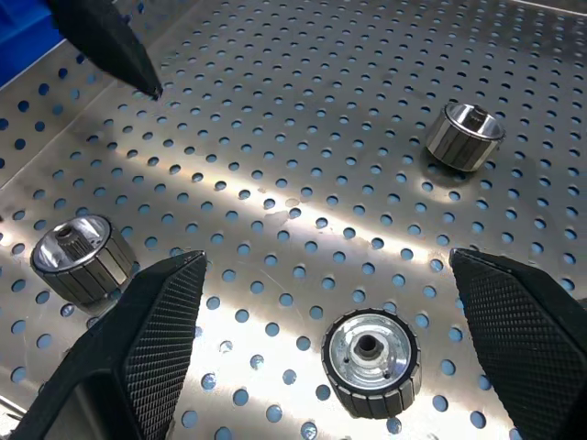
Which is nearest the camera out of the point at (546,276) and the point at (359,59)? the point at (546,276)
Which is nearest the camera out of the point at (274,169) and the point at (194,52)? the point at (274,169)
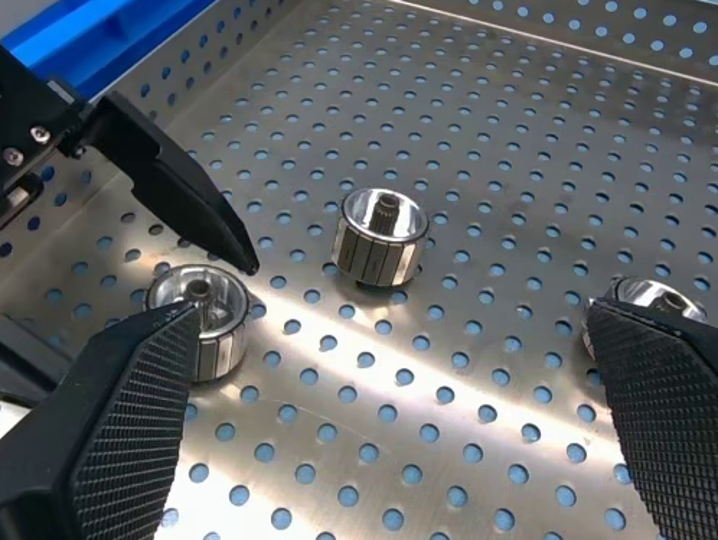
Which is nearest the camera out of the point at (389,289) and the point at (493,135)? the point at (389,289)
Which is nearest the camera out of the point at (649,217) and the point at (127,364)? the point at (127,364)
